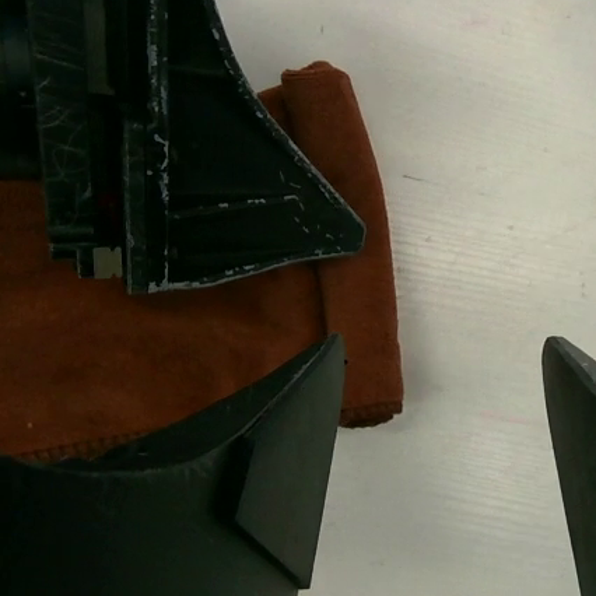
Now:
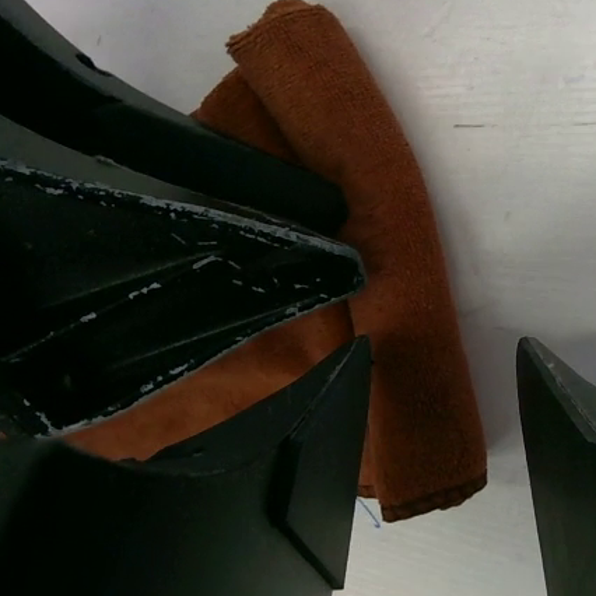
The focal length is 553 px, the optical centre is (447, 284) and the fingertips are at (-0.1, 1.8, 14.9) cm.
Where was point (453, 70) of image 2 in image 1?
[407, 141]
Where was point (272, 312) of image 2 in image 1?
[307, 249]
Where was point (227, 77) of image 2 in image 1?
[268, 90]
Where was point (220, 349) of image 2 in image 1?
[273, 263]
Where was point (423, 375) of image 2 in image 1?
[375, 330]
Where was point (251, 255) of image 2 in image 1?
[313, 203]
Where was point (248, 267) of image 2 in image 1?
[307, 211]
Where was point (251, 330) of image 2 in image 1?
[292, 257]
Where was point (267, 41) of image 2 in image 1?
[324, 83]
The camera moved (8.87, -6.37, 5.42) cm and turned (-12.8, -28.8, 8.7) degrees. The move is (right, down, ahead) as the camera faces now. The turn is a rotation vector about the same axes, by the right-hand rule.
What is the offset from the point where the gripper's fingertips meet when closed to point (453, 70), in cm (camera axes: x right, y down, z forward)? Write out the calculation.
Match in image 1: (407, 141)
Lens distortion: small
Corrected for the turn = (407, 141) rotated by (12.8, 28.8, -8.7) degrees = (673, -38)
Disparity in x = 673 - 453 = 220 px
Pixels from centre = 673 - 447 = 226 px
Depth = (focal length × move right - pixels from centre × move ahead) / disparity = (553 × 8.87 - 226 × 5.42) / 220 = (4905.11 - 1224.92) / 220 = 3680.19 / 220 = 16.7 cm
Right of the camera = (x - centre x) × depth / focal length = (453 - 447) × 16.7 / 553 = 0.2 cm
Down from the camera = (y - centre y) × depth / focal length = (70 - 284) × 16.7 / 553 = -6.5 cm
From the fingertips = (right, down, depth) - fingertips = (0.2, -6.5, 16.7) - (-0.1, 1.8, 14.9) = (0.3, -8.3, 1.8) cm
Between the fingers? no
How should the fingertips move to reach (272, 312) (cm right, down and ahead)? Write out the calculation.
Match in image 1: (307, 249)
Lens distortion: small
Corrected for the turn = (307, 249) rotated by (12.8, 28.8, -8.7) degrees = (577, 120)
Disparity in x = 577 - 272 = 305 px
Pixels from centre = 577 - 447 = 130 px
Depth = (focal length × move right - pixels from centre × move ahead) / disparity = (553 × 8.87 - 130 × 5.42) / 305 = (4905.11 - 704.6) / 305 = 4200.51 / 305 = 13.8 cm
Right of the camera = (x - centre x) × depth / focal length = (272 - 447) × 13.8 / 553 = -4.4 cm
Down from the camera = (y - centre y) × depth / focal length = (312 - 284) × 13.8 / 553 = 0.7 cm
From the fingertips = (right, down, depth) - fingertips = (-4.4, 0.7, 13.8) - (-0.1, 1.8, 14.9) = (-4.3, -1.1, -1.1) cm
Between the fingers? maybe
